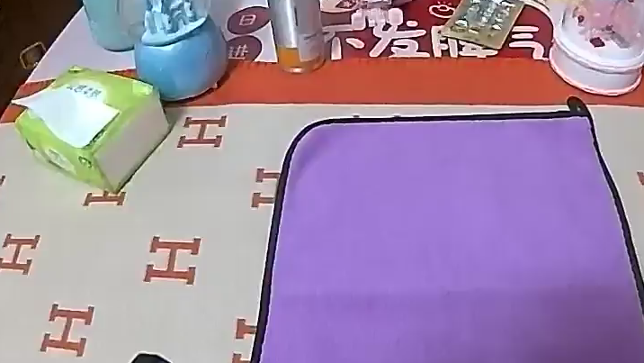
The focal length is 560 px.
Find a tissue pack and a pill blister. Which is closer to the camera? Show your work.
Tissue pack: at (90, 131), depth ≈ 43.5 cm
Pill blister: at (486, 18), depth ≈ 62.6 cm
Depths: 43.5 < 62.6
Answer: tissue pack
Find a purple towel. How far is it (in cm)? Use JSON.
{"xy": [454, 288], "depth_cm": 40.7}
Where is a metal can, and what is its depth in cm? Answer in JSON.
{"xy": [294, 15], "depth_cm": 51.9}
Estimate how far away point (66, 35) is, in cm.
65.3
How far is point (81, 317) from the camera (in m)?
0.391
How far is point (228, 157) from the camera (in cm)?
49.7
